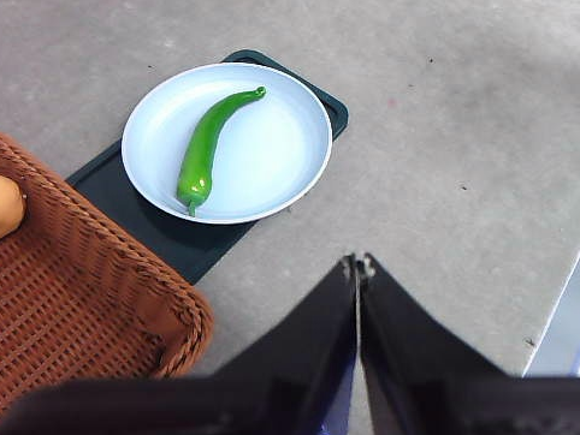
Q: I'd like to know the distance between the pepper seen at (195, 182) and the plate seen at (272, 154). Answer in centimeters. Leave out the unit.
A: 9.3
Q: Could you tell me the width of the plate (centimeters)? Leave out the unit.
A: 19.9
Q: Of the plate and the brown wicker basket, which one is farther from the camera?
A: plate
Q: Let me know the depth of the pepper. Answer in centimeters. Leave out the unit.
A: 49.5
